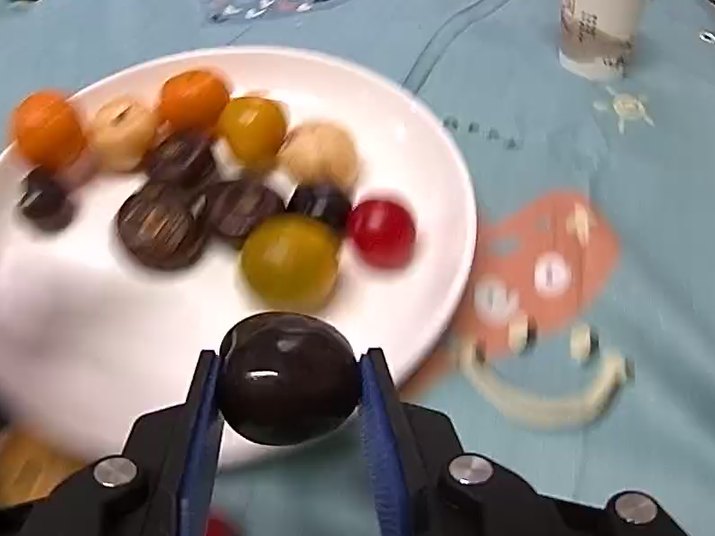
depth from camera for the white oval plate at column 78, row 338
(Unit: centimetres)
It's about 23.7 centimetres away.
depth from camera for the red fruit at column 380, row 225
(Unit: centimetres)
It's about 23.6 centimetres away.
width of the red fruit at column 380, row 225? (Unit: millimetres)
29 millimetres
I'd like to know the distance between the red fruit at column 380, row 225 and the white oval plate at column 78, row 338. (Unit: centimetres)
My estimate is 14.5 centimetres.
